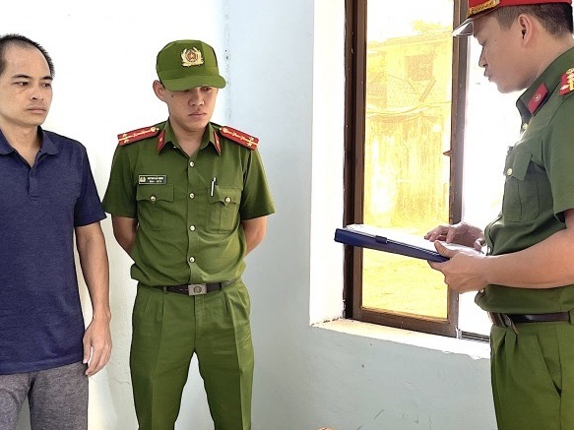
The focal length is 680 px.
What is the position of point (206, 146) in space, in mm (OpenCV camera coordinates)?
(-269, -230, 2270)

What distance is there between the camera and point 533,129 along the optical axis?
1423 mm

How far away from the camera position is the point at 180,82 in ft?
7.01

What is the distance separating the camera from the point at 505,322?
152 centimetres

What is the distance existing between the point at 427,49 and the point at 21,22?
1.43 meters

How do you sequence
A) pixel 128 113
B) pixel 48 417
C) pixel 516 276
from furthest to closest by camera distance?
pixel 128 113
pixel 48 417
pixel 516 276

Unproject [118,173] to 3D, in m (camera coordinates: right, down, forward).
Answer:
(-0.56, -0.14, 2.27)

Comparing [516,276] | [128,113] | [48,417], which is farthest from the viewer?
[128,113]

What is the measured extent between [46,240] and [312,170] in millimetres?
1087

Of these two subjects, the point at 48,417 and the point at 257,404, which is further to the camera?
the point at 257,404

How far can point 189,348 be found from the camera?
2233 millimetres

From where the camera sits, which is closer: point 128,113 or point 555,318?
point 555,318

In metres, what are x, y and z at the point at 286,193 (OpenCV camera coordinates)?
(0.00, -0.09, 2.78)

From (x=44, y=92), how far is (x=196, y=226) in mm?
620

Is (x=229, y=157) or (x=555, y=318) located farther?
(x=229, y=157)

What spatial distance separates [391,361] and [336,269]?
0.48m

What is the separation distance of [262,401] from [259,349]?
0.23m

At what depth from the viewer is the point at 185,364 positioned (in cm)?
226

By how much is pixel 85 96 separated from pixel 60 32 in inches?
9.1

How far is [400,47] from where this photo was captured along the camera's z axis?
2640 mm

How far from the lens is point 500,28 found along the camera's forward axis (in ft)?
4.82

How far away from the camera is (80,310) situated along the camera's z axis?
82.3 inches

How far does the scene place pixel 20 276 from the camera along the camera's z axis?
1928 mm
